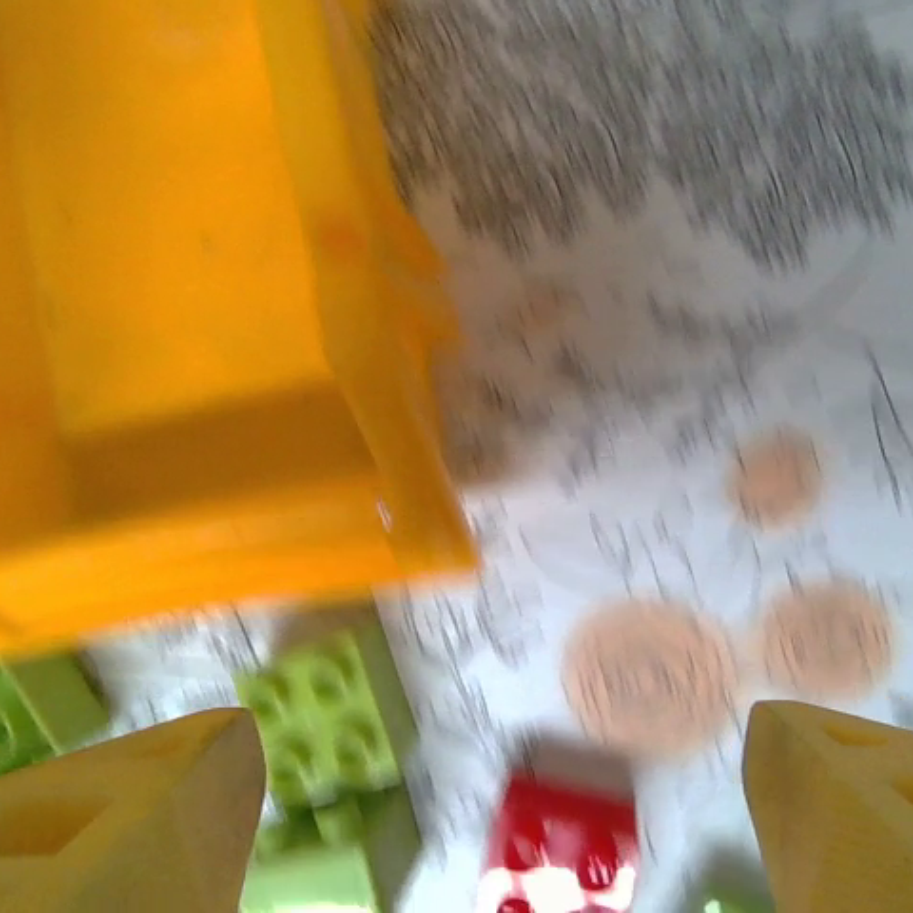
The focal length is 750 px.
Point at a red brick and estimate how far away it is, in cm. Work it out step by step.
Location: (563, 837)
Opposite edges: (488, 837), (635, 863)
Size in pixels = sqrt((635 - 488)**2 + (863 - 837)**2) = 149 px
True size ~ 3.2 cm
Distance = focal length * true size / size in pixels = 750 * 3.2 / 149 = 16.1 cm
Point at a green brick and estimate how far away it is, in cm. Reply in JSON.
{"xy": [322, 714], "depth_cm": 16.6}
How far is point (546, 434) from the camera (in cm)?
17.8
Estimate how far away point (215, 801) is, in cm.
8.0
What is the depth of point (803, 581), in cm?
16.9
